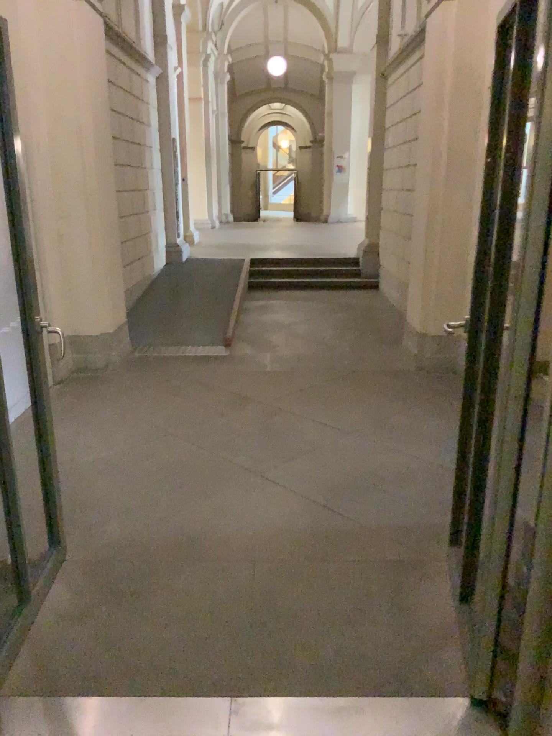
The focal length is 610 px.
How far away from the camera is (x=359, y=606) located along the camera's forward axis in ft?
7.70

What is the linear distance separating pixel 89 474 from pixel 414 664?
205 cm

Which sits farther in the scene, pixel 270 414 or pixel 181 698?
pixel 270 414

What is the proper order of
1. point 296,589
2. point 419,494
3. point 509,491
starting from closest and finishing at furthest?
point 509,491, point 296,589, point 419,494

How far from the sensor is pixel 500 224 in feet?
6.26

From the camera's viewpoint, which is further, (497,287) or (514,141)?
(497,287)

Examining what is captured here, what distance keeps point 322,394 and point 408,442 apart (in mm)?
968

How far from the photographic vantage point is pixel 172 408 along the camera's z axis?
4.34 metres

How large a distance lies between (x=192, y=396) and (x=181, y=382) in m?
0.32

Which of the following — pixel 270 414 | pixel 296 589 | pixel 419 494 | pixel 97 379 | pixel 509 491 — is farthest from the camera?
pixel 97 379

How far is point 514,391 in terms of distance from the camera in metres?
1.64

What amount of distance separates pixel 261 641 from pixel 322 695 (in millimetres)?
309

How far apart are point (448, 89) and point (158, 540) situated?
13.9ft

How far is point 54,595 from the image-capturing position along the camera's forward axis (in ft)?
7.90

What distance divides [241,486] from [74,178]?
3061mm

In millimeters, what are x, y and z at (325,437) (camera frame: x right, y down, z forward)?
(319, 492, 3891)

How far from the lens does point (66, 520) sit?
9.56ft

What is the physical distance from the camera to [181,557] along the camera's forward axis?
2646 millimetres

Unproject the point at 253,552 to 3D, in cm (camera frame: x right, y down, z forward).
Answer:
(-10, 85, 269)

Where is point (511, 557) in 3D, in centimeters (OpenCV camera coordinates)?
(71, 59, 183)

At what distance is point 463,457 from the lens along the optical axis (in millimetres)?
2469

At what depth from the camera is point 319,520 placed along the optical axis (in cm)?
295
